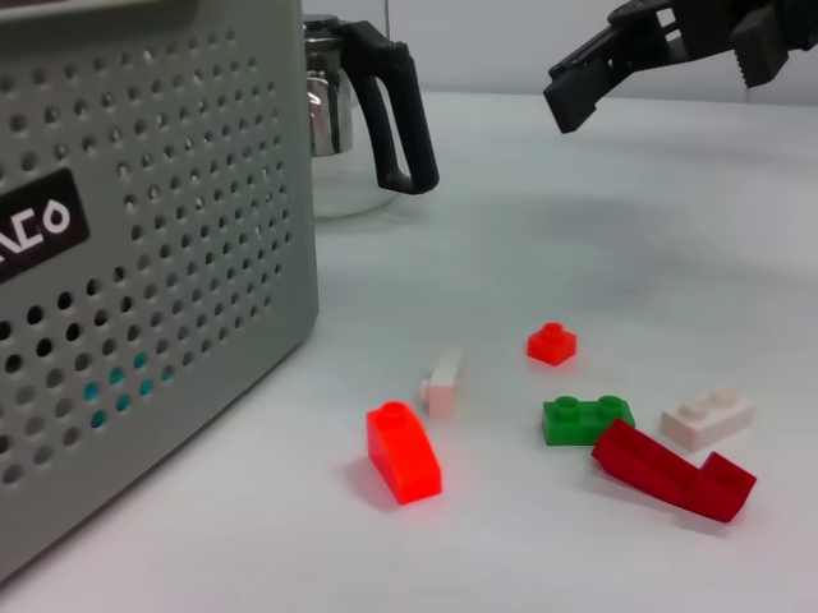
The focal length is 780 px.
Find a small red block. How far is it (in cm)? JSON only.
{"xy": [552, 345], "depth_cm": 34.1}
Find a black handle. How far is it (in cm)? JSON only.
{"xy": [371, 56], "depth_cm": 46.8}
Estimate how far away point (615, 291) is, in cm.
40.6
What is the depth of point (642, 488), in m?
0.263
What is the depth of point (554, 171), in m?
0.600
